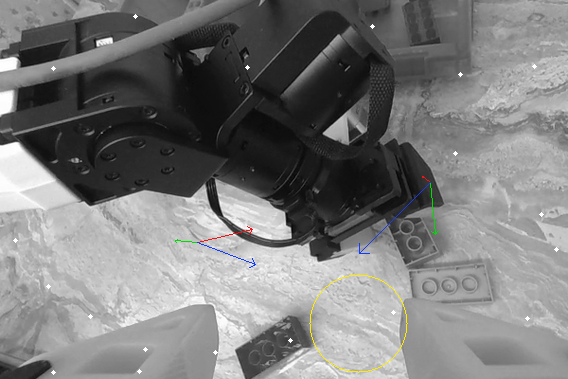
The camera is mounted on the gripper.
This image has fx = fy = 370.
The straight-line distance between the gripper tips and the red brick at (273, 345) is 27.4cm.
